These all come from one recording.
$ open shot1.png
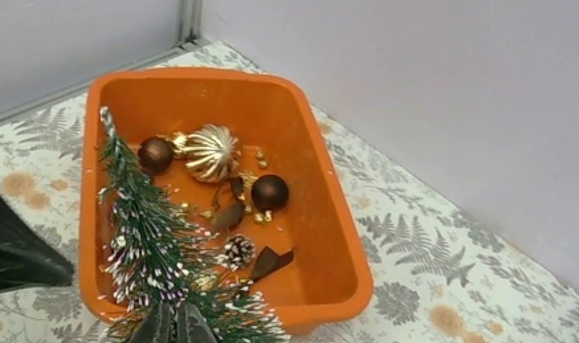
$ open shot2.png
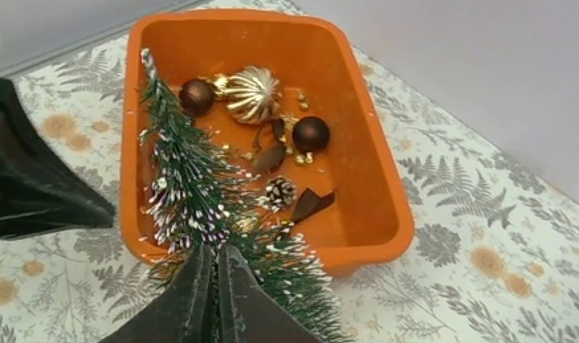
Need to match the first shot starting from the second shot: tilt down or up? Up.
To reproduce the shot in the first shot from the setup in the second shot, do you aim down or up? Up.
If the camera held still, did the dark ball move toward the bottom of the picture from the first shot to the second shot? No.
